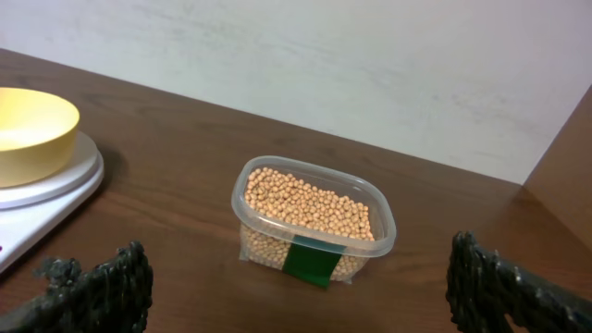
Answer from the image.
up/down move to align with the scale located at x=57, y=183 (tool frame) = 5.8 cm down
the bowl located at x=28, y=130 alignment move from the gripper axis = 27.3 cm left, 2.3 cm down
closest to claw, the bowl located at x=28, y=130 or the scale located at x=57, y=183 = scale
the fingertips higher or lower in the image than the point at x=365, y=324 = higher
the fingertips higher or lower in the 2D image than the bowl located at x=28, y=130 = lower
